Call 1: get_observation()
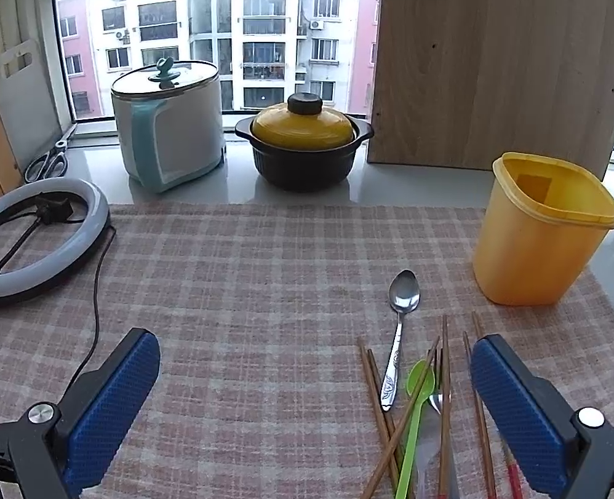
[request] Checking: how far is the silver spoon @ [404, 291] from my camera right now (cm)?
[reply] 39.2
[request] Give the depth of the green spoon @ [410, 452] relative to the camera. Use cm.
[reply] 26.1
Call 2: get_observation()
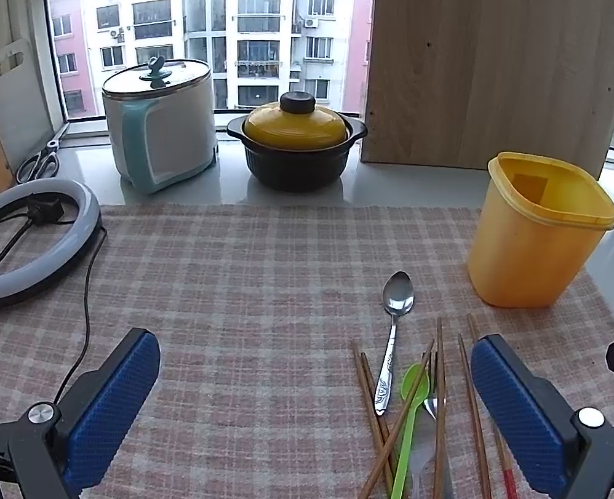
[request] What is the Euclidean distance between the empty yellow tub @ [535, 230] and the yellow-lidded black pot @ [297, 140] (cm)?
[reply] 31.1
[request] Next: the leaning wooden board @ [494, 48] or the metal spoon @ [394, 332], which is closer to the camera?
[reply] metal spoon
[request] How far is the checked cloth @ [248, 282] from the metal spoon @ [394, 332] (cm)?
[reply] 16.1
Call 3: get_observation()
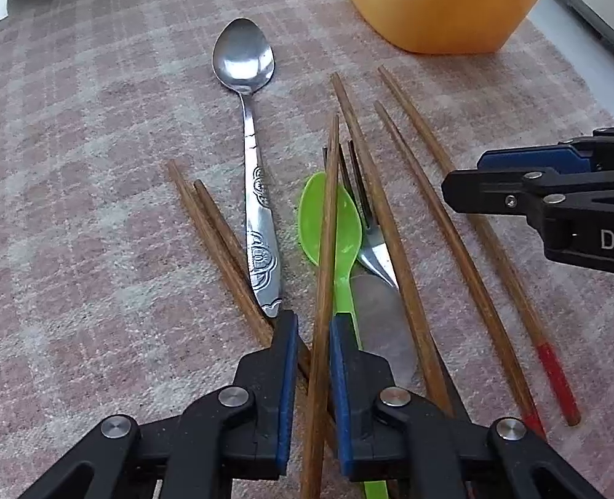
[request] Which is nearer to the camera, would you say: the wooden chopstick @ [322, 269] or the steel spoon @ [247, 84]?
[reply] wooden chopstick
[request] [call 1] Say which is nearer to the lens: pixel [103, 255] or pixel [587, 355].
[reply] pixel [587, 355]
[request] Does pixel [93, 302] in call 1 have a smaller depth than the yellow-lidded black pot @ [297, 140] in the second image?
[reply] yes
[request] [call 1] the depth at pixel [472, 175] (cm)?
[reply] 61.2
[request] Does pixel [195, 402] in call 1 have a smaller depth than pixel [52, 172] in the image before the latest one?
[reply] yes
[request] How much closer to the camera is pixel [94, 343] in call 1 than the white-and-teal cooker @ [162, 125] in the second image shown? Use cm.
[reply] 12.7
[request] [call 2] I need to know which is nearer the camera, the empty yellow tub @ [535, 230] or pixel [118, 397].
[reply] pixel [118, 397]
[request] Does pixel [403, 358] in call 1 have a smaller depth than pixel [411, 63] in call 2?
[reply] yes
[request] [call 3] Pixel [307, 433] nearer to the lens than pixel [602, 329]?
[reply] yes
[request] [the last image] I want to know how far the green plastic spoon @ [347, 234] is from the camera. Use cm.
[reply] 15.4
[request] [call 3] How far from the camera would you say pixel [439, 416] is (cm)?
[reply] 7.2
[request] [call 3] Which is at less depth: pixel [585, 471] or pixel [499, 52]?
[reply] pixel [585, 471]
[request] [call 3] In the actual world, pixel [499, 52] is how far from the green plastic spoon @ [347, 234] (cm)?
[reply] 22.2
